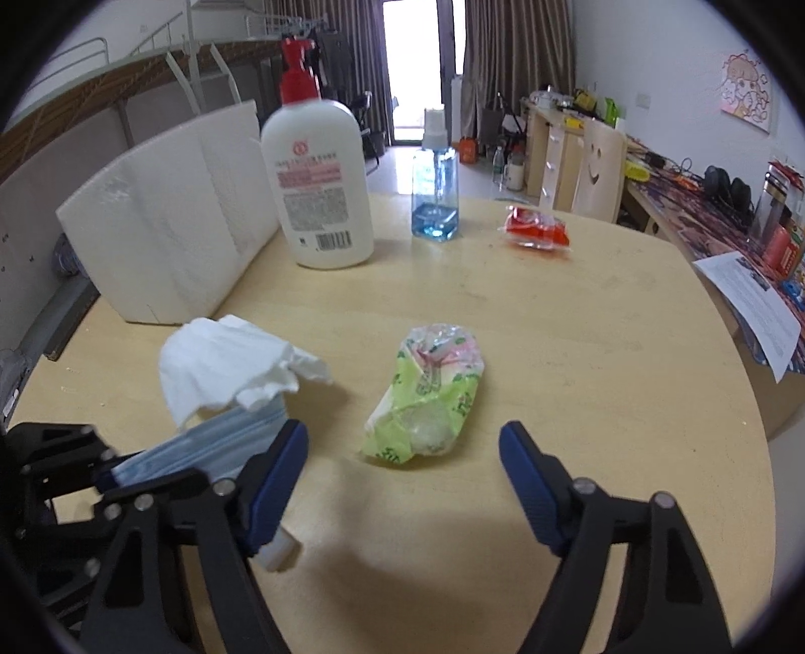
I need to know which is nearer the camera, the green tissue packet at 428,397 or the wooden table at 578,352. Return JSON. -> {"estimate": "green tissue packet"}
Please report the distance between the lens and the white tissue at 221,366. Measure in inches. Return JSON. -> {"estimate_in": 4.9}
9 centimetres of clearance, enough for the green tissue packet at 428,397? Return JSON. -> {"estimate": true}
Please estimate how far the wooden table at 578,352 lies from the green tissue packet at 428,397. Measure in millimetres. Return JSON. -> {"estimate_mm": 120}
